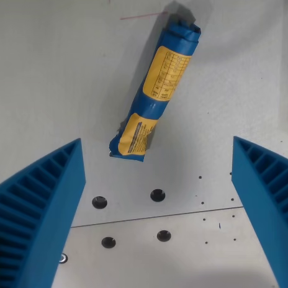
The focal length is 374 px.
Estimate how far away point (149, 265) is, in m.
0.498
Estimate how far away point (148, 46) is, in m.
0.372
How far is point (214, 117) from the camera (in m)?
0.409
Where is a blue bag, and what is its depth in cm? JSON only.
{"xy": [157, 89], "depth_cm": 35.6}
